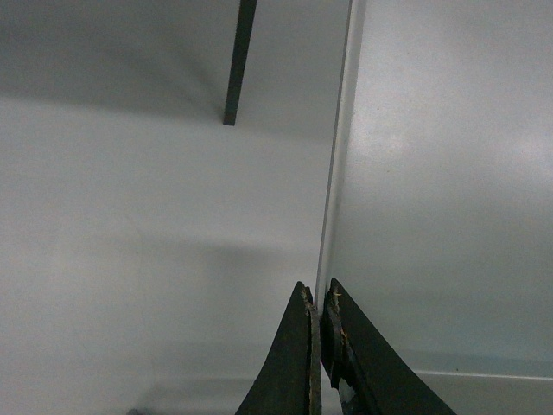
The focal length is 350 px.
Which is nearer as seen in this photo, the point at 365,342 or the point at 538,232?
the point at 365,342

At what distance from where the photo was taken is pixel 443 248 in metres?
0.115

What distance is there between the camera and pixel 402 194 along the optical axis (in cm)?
11.2

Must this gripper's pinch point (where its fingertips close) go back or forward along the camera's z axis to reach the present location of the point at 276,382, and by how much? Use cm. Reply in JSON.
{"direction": "back", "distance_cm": 3.7}

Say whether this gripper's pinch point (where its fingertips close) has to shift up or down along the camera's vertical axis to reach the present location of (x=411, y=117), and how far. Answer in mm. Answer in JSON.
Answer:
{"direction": "up", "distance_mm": 54}

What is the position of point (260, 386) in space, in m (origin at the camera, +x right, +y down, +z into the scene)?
(-0.005, 0.032, 0.063)

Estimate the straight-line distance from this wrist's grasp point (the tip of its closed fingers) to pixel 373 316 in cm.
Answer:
2.0

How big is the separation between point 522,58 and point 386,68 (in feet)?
0.180

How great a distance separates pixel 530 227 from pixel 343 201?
0.067 meters

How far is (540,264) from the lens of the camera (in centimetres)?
12.2

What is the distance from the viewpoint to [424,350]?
0.107 metres

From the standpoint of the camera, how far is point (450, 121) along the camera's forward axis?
0.386 ft

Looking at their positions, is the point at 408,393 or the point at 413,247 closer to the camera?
the point at 408,393

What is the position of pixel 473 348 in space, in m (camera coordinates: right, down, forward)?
(0.061, 0.044, 0.112)

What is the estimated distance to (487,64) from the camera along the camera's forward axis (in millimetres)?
124

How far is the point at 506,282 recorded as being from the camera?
0.388ft

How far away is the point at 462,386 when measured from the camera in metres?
0.107

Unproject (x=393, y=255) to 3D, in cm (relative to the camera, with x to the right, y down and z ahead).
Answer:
(3.5, 1.4, 11.2)

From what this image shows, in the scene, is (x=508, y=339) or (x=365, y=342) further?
(x=508, y=339)

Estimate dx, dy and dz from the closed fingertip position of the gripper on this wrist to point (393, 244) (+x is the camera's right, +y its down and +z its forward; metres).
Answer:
(0.026, -0.013, 0.012)

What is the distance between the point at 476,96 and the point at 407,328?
8.3 cm

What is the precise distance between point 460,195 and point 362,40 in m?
0.061

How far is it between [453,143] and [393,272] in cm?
4.8

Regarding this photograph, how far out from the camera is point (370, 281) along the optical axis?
0.111 meters

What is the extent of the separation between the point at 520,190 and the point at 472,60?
0.162ft
